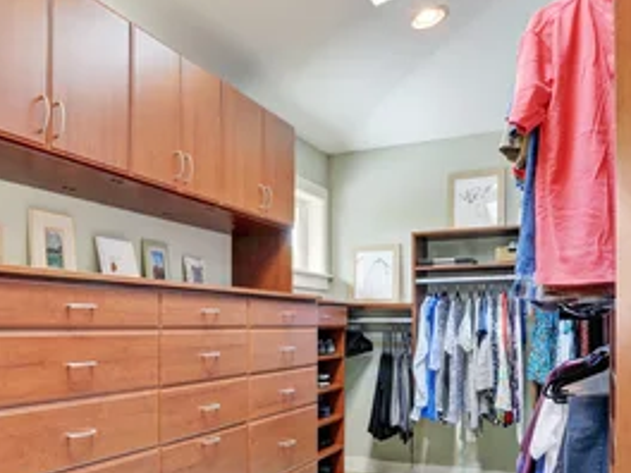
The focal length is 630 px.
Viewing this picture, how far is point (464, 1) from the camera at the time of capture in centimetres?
385

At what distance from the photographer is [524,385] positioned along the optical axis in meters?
4.26

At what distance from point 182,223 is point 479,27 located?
2.22 m

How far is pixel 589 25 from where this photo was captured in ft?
6.38

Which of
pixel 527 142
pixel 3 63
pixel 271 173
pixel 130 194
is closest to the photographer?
pixel 3 63

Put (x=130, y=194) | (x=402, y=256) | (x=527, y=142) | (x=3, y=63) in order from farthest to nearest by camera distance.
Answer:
(x=402, y=256)
(x=130, y=194)
(x=527, y=142)
(x=3, y=63)

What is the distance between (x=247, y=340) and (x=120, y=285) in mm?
882

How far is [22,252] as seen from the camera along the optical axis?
2.15 meters

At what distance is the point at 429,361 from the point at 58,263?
2.61 meters

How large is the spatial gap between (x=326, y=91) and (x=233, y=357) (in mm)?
2154

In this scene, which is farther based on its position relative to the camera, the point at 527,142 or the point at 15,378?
the point at 527,142

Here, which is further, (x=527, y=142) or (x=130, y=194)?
(x=130, y=194)

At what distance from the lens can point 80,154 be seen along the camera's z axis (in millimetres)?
1959

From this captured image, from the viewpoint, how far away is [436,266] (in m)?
4.33

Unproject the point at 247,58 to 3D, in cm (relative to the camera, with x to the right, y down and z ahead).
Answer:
(-38, -91, 341)

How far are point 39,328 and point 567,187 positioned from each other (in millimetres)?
1470

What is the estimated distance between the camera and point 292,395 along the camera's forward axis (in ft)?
9.87

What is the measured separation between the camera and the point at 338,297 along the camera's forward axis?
483cm

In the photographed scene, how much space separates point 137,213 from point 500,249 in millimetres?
2496

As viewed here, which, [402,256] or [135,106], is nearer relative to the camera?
[135,106]

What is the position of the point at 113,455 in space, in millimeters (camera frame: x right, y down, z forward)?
(-598, 649, 1749)

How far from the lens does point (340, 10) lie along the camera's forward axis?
3.40 metres

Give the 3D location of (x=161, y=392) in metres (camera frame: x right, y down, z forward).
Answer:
(-0.51, 0.52, 2.00)
